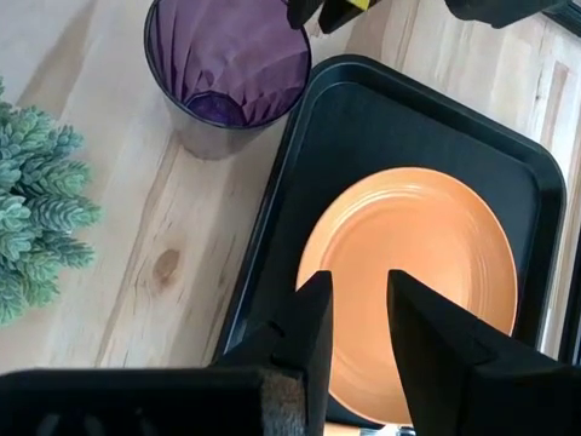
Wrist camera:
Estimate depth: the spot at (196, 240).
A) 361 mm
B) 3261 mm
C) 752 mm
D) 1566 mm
A
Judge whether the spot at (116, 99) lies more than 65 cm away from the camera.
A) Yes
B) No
B
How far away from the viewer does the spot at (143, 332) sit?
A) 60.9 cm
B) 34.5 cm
B
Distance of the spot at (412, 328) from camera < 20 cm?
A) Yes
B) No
A
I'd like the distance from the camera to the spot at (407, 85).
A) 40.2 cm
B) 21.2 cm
A
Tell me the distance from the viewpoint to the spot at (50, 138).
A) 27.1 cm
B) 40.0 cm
A
